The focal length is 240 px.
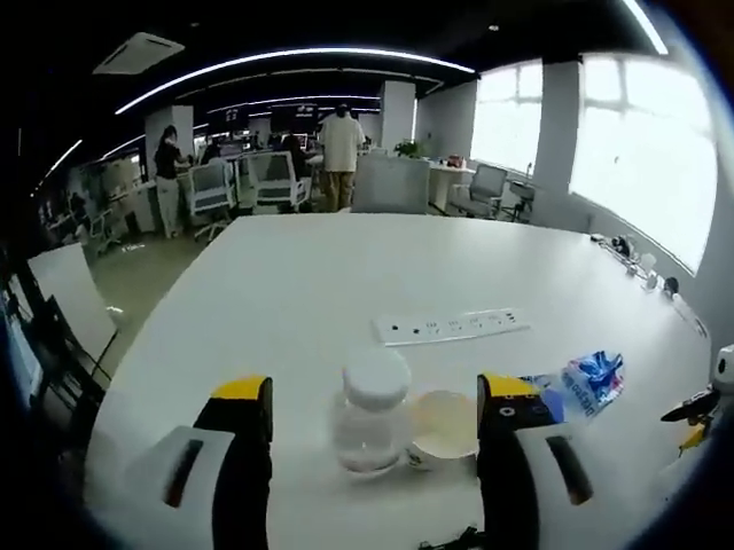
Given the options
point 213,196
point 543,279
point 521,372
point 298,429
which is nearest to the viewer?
point 298,429

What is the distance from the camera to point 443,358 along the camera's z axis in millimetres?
325

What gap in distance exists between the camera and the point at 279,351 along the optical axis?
31.4cm

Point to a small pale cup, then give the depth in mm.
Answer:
[445, 422], 175 mm

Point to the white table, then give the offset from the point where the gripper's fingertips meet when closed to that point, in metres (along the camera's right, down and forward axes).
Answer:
[287,288], offset (-0.166, -0.021, 0.321)

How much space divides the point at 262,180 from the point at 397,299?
229.1 cm

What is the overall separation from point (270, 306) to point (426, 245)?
0.433 metres

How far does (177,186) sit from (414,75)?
16.096 feet

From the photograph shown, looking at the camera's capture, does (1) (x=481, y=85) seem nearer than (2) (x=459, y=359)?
No

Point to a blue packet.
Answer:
(578, 384)

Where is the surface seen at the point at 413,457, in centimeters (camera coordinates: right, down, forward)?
(3.3, 16.0, 16.3)

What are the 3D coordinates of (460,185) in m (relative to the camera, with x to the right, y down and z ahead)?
(1.119, -1.153, 2.901)

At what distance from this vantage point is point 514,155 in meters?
2.719

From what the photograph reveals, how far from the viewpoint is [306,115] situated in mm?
2572

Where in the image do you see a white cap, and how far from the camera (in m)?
(376, 374), 0.105 m

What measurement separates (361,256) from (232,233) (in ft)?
1.437

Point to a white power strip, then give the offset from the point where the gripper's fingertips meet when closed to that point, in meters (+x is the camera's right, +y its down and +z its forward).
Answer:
[451,327], offset (0.129, 0.039, 0.257)

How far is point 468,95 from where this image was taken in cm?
341.9

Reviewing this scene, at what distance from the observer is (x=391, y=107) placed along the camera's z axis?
4.657m

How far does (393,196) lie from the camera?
56.36 inches

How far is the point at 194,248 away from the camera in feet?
7.066

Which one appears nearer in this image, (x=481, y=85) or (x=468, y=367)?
(x=468, y=367)
